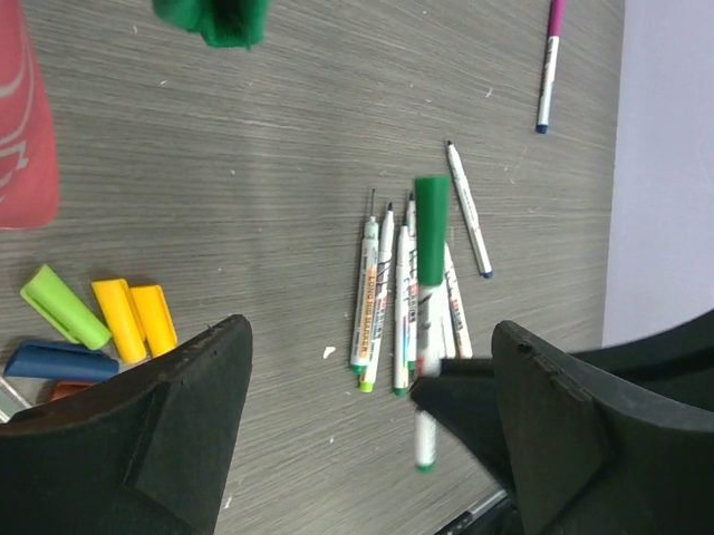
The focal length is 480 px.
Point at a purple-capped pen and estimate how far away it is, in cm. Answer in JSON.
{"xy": [550, 61], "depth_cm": 49.5}
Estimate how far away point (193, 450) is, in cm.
10.2
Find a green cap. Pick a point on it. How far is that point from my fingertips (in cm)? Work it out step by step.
Where the fingertips would meet: at (369, 328), depth ≈ 14.9 cm
Green cap: at (430, 229), depth ≈ 16.9 cm
Ahead = object depth − fingertip depth = 16.9 − 14.9 = 2.0 cm
Right of the fingertips ≈ 2.1 cm
Down from the fingertips ≈ -3.2 cm
Straight-line distance = √(ahead² + right² + down²) = √(2.0² + 2.1² + (-3.2)²) = 4.3 cm
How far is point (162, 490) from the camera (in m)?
0.087
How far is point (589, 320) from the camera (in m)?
0.646
